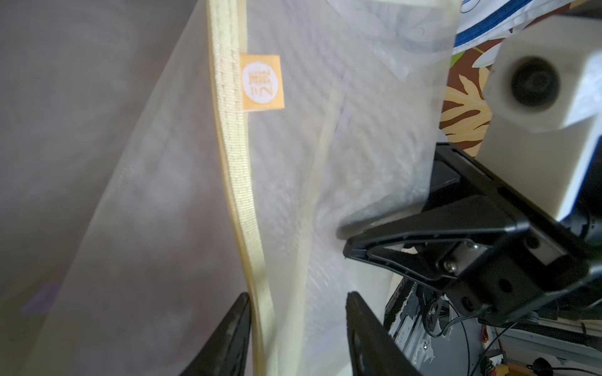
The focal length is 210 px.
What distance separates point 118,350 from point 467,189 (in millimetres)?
198

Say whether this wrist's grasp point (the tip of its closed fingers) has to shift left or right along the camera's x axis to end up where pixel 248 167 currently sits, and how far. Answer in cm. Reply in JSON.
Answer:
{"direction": "left", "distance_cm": 2.1}

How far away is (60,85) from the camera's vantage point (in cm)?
9.3

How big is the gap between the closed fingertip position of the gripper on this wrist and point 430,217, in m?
0.081

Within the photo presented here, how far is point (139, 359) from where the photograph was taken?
0.325 feet

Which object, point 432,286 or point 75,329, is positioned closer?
point 75,329

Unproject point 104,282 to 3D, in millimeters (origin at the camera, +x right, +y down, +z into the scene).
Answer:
(-88, 41, 95)

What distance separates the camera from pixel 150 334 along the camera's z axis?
3.98 inches

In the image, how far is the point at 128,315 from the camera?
97 millimetres

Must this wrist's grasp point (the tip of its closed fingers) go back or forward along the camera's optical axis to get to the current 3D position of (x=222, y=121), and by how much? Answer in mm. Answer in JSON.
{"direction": "back", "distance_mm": 17}

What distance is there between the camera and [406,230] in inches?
4.40

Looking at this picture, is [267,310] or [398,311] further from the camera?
[398,311]

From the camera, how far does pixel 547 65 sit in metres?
0.084

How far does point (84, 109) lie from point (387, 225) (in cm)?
15.8

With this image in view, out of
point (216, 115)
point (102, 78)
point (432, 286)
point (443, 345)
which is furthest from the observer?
point (443, 345)

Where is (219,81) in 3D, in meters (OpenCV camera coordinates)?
(-0.029, -0.036, 0.077)

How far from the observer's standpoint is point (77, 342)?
3.43 inches

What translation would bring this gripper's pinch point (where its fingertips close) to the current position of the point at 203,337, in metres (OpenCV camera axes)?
(-0.053, 0.027, 0.020)

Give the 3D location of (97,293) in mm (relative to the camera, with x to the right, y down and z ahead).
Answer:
(-89, 45, 93)

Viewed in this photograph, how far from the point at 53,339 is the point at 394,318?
12.41 inches

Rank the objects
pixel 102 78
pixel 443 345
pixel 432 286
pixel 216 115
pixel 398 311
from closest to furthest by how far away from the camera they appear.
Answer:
pixel 216 115, pixel 102 78, pixel 432 286, pixel 398 311, pixel 443 345

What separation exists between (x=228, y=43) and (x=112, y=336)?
0.418 feet

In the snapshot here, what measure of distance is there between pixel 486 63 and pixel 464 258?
615mm

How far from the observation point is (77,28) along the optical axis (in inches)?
3.88

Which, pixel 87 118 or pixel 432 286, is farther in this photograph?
pixel 432 286

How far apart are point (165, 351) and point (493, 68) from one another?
20.6 centimetres

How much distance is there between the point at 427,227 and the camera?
0.362 ft
